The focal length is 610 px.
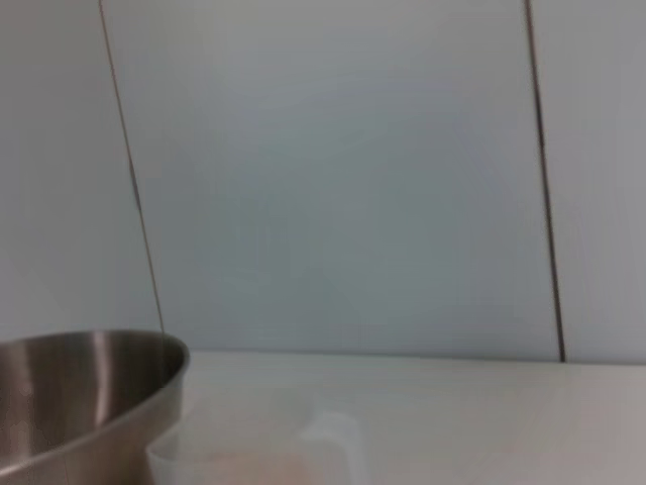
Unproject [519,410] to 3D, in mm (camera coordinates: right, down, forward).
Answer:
(136, 120, 443)

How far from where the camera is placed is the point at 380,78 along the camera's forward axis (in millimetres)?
504

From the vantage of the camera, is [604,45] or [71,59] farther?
[71,59]

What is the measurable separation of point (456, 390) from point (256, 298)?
0.216m

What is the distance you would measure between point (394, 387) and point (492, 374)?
0.081m

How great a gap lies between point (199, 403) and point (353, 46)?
0.324m

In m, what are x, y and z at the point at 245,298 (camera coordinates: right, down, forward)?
(-0.083, 0.054, 0.606)

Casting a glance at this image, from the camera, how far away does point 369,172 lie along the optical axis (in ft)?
1.723

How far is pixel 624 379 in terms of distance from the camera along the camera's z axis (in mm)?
462

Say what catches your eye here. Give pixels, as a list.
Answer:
- cup (253,456)

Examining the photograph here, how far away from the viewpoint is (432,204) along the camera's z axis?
0.510 m

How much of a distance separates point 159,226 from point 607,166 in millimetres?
419

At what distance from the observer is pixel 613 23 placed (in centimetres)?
42.7

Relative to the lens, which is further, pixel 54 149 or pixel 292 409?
pixel 54 149

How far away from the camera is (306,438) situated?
44.6 centimetres

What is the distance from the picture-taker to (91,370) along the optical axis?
1.279ft

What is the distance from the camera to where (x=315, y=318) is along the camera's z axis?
580 millimetres

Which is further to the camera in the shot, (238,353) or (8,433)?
(238,353)
